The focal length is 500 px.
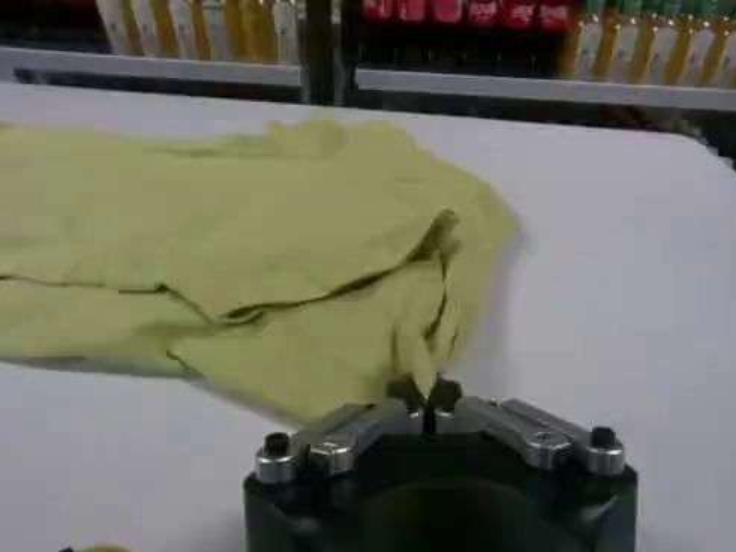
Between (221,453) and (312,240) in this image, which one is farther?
(312,240)

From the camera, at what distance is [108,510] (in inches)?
7.27

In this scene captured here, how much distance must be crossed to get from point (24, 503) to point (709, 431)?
0.915 ft

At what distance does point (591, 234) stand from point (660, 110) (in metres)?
1.064

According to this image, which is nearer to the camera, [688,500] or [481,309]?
[688,500]

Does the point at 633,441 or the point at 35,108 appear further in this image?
the point at 35,108

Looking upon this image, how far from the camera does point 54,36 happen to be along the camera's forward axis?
1.138m

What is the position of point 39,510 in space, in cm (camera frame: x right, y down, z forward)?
(-11.7, 8.4, 18.5)

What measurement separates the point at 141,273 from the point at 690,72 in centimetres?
114.3

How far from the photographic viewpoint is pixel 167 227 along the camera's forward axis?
0.357 m

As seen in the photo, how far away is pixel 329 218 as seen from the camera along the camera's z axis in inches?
14.36

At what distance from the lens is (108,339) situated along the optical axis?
256 millimetres

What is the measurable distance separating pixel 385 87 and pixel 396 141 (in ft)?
2.073

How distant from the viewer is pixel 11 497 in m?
0.190

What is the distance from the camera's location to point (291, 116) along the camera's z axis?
0.578 metres

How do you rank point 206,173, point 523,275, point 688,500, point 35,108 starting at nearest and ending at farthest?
point 688,500 → point 523,275 → point 206,173 → point 35,108

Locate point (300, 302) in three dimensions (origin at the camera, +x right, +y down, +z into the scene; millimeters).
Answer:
(-37, 15, 282)

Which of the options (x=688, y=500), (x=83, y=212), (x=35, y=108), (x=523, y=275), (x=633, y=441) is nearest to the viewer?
(x=688, y=500)

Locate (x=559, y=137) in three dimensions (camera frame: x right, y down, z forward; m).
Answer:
(0.216, -0.156, 0.544)

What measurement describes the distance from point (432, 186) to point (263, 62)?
83.5cm

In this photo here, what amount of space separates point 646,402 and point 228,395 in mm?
196

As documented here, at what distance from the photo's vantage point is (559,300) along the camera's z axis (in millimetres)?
291

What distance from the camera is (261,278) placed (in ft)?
0.984
